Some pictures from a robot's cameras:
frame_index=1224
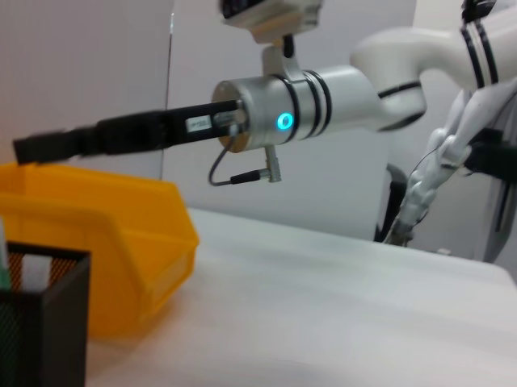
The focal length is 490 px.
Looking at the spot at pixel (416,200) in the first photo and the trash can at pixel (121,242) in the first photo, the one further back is the spot at pixel (416,200) in the first photo.
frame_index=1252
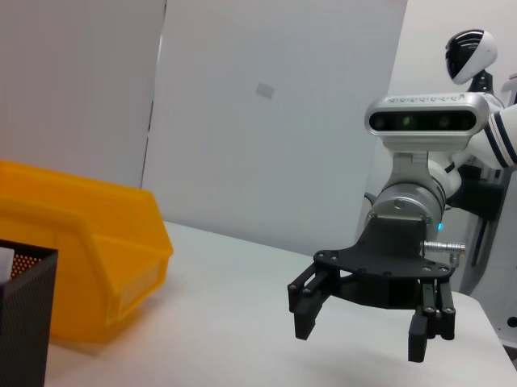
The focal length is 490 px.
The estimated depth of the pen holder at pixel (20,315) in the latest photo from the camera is 30 cm.
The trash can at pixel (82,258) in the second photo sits 41 cm from the camera.
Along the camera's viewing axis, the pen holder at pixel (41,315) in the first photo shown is 28 cm out.
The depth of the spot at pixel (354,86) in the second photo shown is 83 cm.
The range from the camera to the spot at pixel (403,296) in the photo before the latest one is 62 cm.
